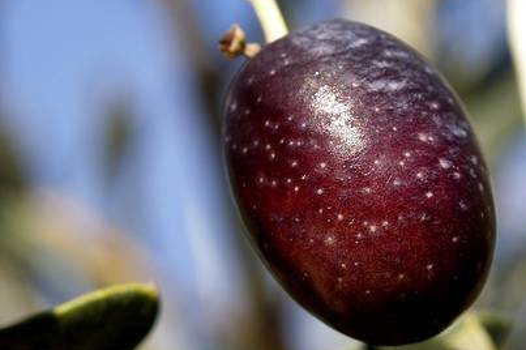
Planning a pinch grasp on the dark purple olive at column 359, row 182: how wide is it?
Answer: About 16 mm.
